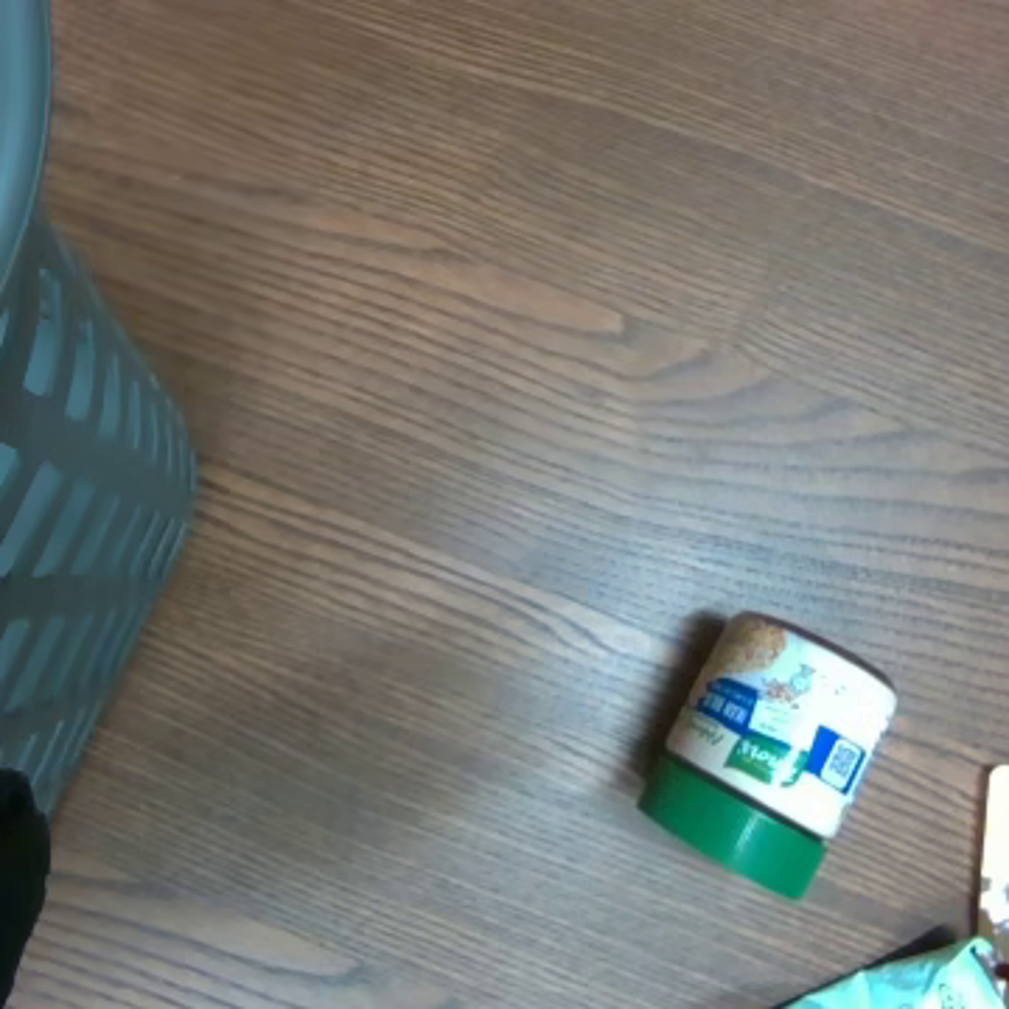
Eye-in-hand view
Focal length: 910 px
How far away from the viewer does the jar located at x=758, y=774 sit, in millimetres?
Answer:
Estimated at 306 mm.
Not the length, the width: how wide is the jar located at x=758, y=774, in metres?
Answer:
It's about 0.06 m across.
